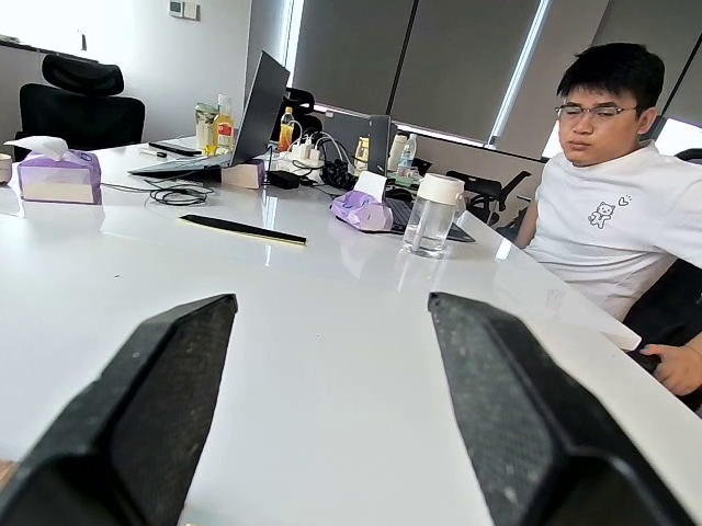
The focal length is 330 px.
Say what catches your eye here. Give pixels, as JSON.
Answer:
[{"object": "water bottle", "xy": [431, 214]}]

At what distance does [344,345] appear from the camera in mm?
348

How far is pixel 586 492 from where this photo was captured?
50 mm

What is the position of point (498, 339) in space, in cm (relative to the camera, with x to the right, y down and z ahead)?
(3.1, 1.1, 6.7)

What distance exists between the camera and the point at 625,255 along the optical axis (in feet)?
2.606

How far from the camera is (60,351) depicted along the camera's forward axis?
0.267 m

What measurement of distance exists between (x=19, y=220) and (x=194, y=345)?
567 millimetres

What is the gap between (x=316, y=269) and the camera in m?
0.509

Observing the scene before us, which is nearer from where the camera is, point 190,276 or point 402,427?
point 402,427

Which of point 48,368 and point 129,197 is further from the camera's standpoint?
point 129,197

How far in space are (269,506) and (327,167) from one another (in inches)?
39.71

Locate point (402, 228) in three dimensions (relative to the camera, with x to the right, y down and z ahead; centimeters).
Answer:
(13.9, -12.8, 79.1)

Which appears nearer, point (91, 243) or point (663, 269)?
point (91, 243)

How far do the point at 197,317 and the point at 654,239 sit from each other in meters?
0.989

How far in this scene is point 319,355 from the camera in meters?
0.327

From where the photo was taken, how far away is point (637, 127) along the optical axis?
744 millimetres

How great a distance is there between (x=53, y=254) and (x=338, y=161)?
83.3 cm

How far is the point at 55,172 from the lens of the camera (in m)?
0.509
